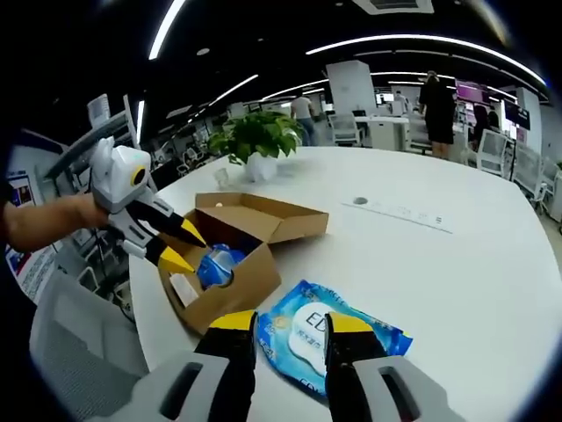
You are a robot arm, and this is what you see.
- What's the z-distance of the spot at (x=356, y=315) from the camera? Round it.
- 0.19 meters
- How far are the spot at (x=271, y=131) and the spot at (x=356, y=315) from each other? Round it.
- 0.62 meters
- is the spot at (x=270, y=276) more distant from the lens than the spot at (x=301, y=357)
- Yes
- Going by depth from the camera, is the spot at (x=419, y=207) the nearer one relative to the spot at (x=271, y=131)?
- Yes
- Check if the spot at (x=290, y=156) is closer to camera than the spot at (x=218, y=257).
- No
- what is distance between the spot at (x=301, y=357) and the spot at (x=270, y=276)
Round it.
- 0.14 meters
